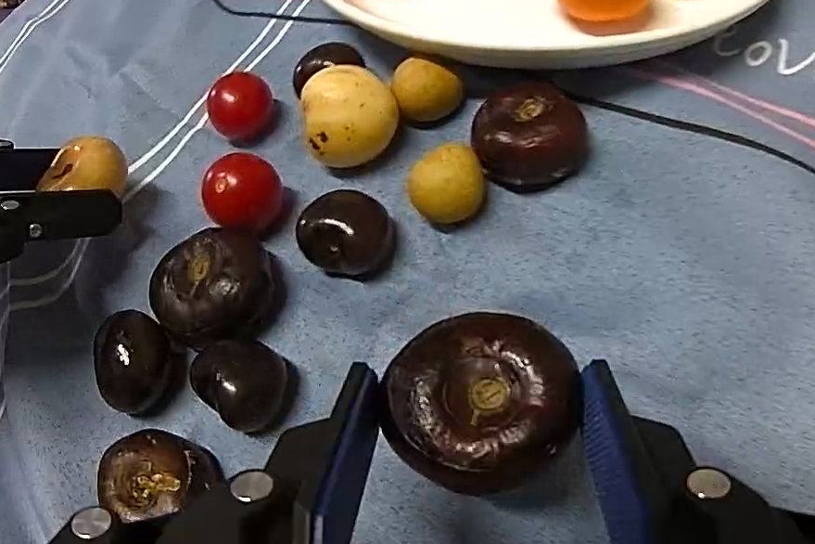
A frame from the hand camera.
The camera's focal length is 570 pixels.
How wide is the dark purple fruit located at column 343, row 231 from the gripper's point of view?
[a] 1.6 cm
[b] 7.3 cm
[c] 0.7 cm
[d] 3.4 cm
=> d
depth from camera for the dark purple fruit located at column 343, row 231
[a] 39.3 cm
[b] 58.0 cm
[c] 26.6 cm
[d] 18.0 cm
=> d
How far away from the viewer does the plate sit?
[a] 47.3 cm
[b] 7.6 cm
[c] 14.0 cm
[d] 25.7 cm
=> d
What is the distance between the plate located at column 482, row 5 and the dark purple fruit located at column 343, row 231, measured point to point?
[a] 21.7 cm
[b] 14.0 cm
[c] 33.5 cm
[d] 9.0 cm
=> b
